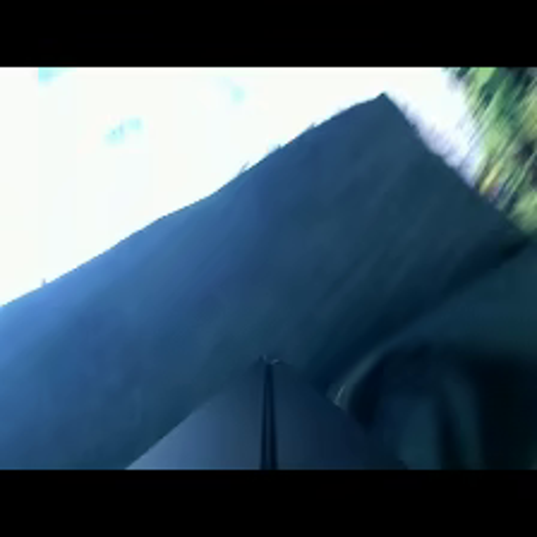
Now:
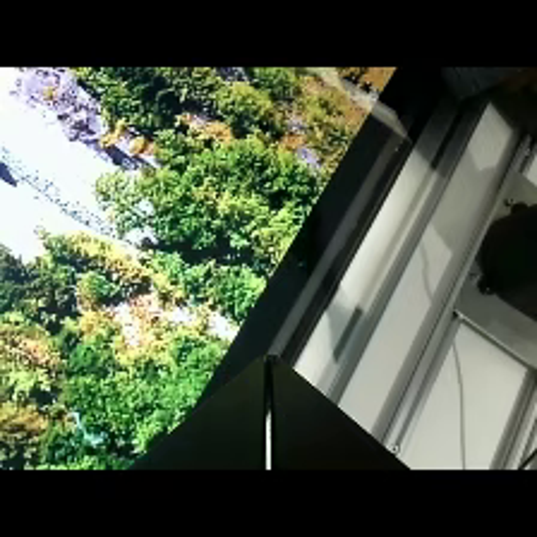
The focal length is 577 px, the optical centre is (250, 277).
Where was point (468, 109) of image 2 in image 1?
out of view
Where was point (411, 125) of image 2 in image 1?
out of view
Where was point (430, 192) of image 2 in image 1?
out of view
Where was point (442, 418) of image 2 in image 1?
out of view
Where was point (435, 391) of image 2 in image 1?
out of view
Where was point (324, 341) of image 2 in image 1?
out of view
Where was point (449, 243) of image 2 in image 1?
out of view
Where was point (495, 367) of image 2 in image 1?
out of view
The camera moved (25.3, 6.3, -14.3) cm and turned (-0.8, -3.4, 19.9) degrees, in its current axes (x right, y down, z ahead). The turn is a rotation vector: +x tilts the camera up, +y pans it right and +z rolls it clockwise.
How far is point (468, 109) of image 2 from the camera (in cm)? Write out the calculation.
Same point in image 1: out of view, so can't triangulate
Depth by eye ≈ 61.3 cm
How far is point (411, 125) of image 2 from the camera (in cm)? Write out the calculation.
Same point in image 1: out of view, so can't triangulate
Depth by eye ≈ 58.8 cm
